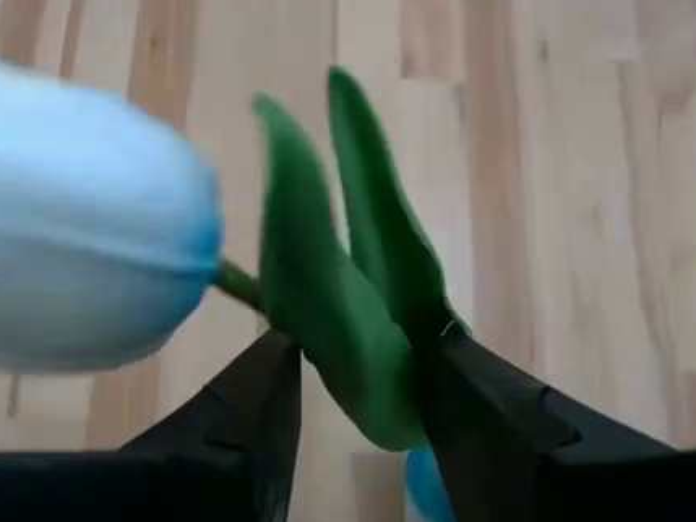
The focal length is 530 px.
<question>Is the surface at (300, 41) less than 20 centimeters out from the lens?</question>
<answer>Nope.</answer>
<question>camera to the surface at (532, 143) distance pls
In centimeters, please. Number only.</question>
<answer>35.9</answer>
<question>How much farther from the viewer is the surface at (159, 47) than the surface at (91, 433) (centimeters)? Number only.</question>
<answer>5.3</answer>
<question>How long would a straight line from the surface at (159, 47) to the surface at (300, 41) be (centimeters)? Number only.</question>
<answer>9.3</answer>
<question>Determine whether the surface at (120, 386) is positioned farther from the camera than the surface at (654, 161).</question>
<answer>Nope.</answer>
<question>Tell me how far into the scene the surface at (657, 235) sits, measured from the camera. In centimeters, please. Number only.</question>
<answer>35.8</answer>
